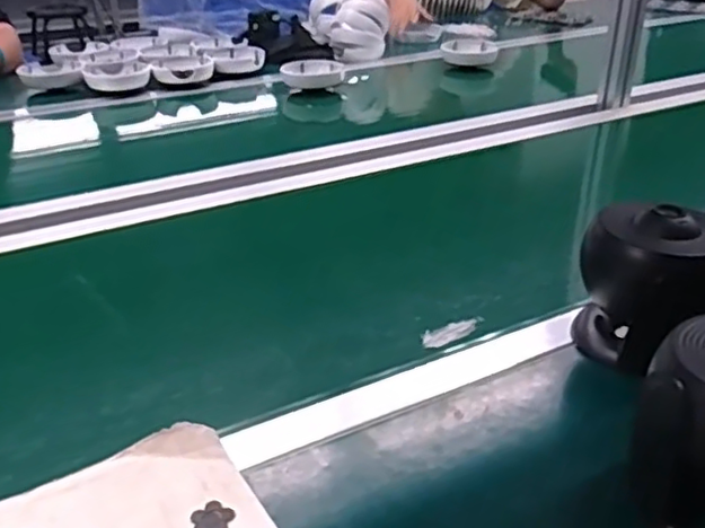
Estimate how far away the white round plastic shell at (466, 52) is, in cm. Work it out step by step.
Opposite edges: (440, 51), (498, 53)
Real size ≈ 12.3 cm
Size in pixels = √((498 - 440)² + (53 - 51)²) = 58 px
Focal length ≈ 720 px
Distance from the camera = focal length × real size / size in pixels = 720 × 12.3 / 58 = 152.7 cm
